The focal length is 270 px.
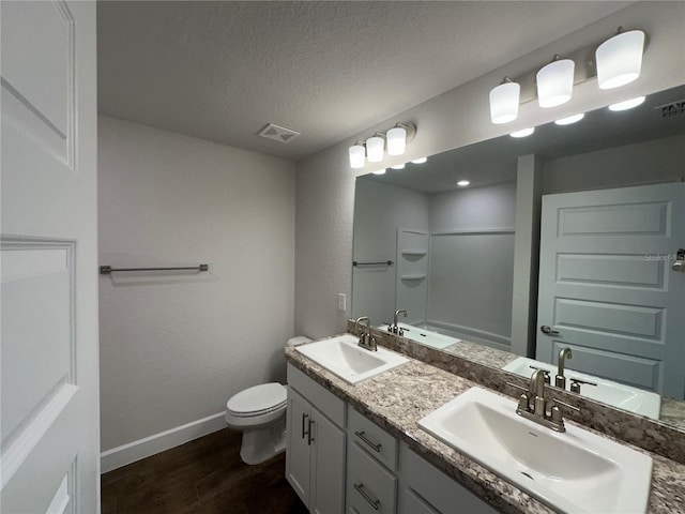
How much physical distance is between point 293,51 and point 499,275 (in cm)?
141

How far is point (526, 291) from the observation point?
124 centimetres

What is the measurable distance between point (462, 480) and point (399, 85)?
167 centimetres

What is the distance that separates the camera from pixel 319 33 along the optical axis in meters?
1.11

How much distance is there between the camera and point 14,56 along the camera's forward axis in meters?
0.32

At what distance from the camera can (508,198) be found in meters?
1.27

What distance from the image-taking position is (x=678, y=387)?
2.96 ft

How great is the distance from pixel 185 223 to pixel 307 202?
39.0 inches

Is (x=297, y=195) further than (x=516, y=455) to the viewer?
Yes

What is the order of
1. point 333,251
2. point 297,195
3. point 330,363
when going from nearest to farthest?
point 330,363 → point 333,251 → point 297,195

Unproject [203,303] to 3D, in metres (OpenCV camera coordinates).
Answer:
(-1.10, 0.37, 2.16)

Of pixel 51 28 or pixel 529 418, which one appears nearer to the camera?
pixel 51 28

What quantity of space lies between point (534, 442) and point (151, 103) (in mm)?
2479

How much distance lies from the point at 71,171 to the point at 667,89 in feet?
5.42

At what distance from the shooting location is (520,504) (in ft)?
2.23

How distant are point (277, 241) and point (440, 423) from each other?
1976mm

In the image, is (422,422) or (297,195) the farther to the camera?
(297,195)

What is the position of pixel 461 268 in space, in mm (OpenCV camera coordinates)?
(645, 61, 1467)

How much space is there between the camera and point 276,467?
188cm

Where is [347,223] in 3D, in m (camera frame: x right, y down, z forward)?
(0.04, -0.26, 2.06)

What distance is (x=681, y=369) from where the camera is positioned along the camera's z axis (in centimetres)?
90

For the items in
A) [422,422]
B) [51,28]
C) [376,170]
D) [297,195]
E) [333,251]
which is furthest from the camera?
[297,195]

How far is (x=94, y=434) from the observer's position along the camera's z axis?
2.01ft
